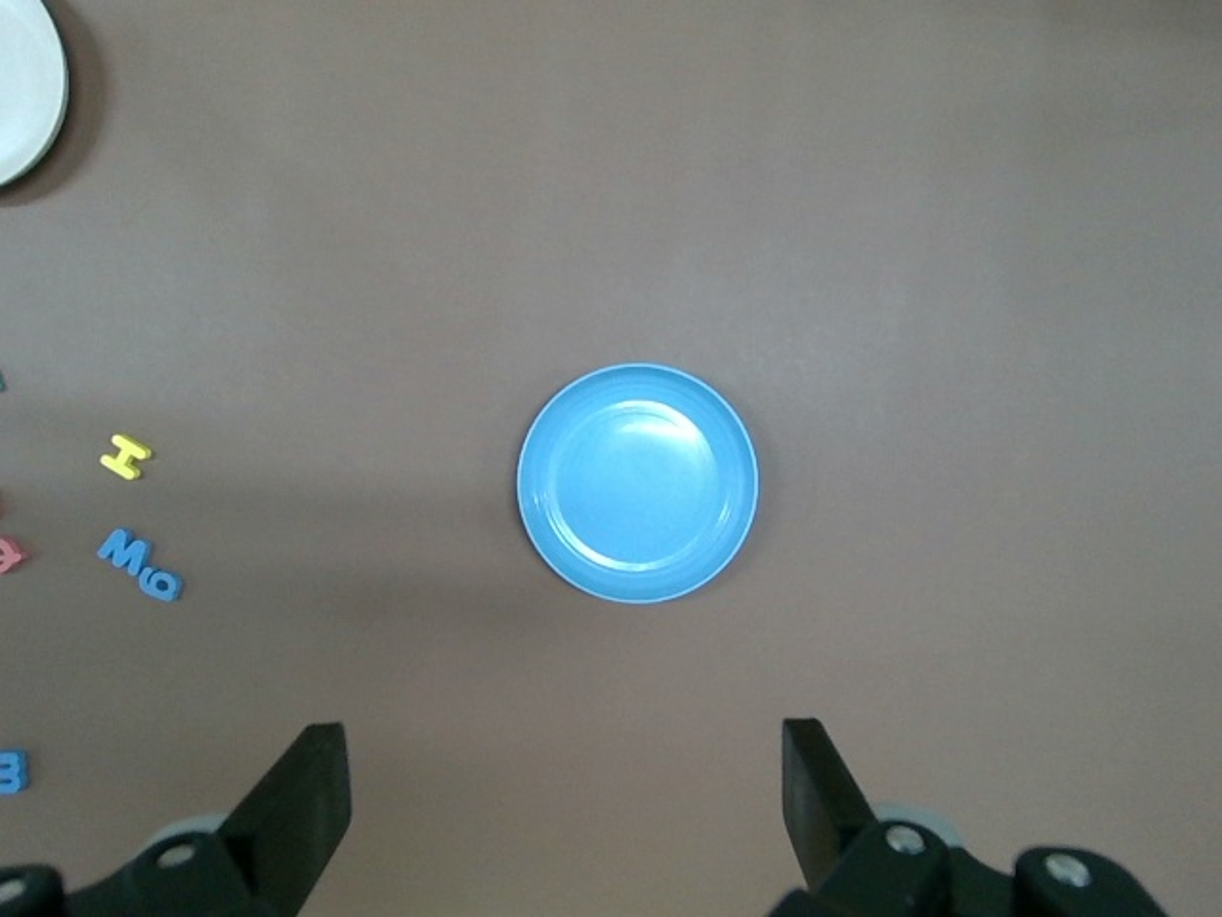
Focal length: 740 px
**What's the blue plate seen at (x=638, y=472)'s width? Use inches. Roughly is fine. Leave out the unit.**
8

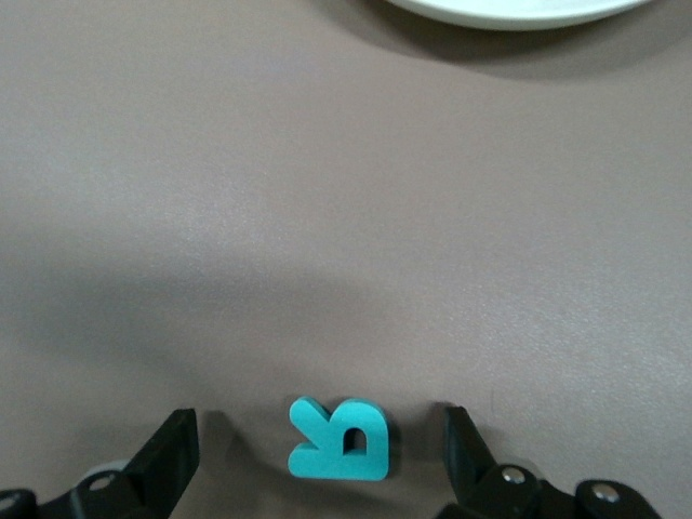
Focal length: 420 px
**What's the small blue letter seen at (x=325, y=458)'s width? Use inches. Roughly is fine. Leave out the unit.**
1

